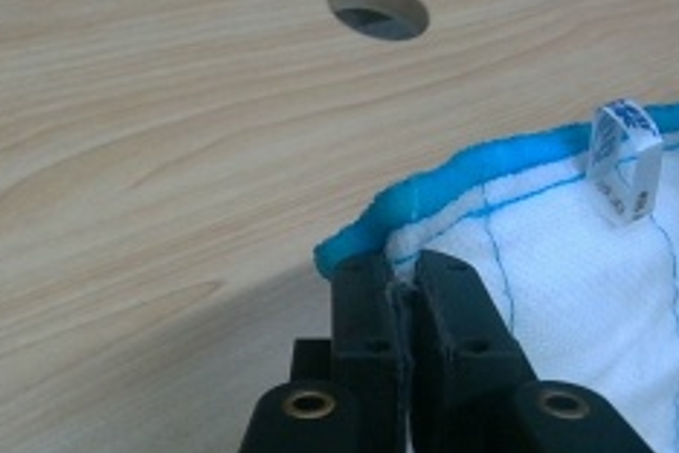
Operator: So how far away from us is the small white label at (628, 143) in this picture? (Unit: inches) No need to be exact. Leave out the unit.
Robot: 4
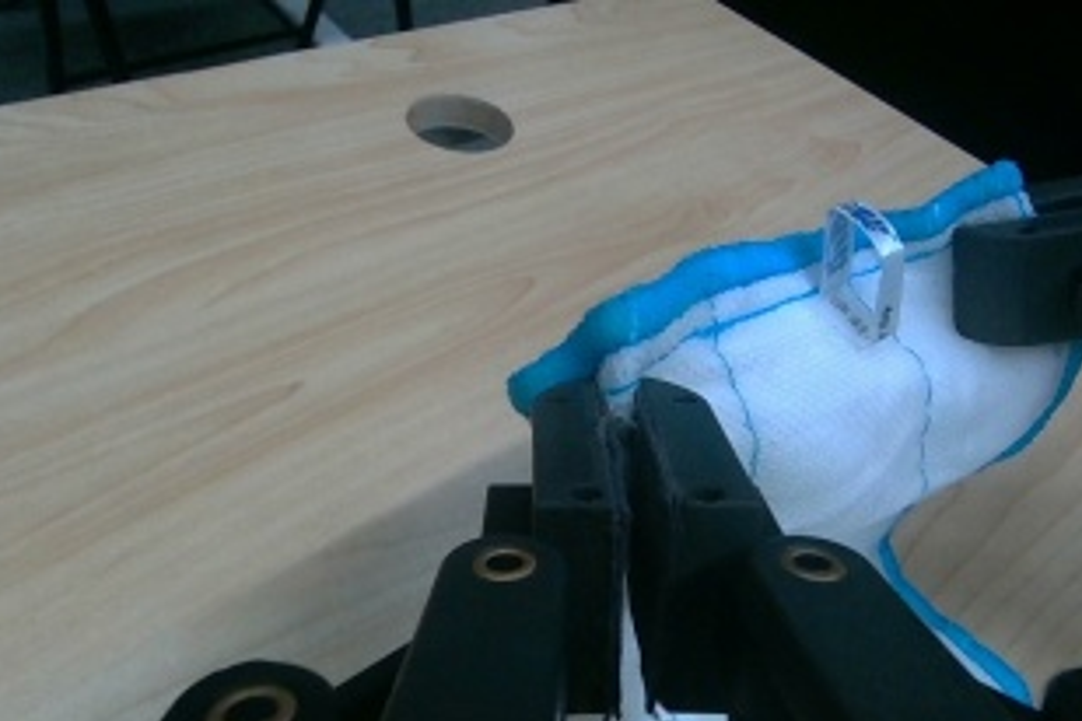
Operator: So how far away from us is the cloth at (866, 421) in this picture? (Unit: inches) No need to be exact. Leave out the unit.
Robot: 5
